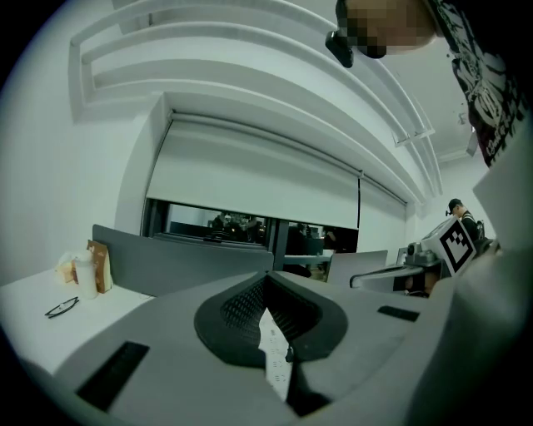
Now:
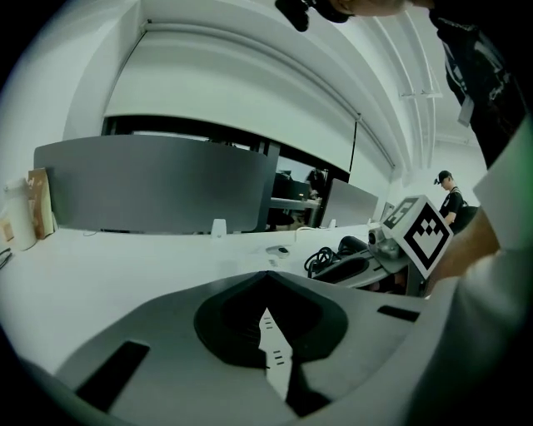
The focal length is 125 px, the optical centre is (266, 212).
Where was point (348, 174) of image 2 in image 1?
[357, 230]
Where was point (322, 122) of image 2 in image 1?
[325, 192]
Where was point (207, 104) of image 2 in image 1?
[229, 196]
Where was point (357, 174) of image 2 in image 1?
[366, 227]
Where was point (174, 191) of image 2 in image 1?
[211, 280]
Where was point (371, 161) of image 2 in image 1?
[380, 209]
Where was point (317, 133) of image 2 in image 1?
[321, 203]
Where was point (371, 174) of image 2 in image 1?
[381, 222]
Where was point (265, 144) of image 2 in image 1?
[276, 222]
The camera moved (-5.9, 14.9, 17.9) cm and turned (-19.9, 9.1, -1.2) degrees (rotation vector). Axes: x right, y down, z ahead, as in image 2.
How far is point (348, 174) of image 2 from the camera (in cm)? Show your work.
Match in image 1: (357, 230)
Lens distortion: too large to triangulate
Estimated depth ~ 102.5 cm
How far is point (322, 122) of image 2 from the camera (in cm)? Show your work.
Match in image 1: (325, 192)
Lens distortion: too large to triangulate
Estimated depth ~ 73.0 cm
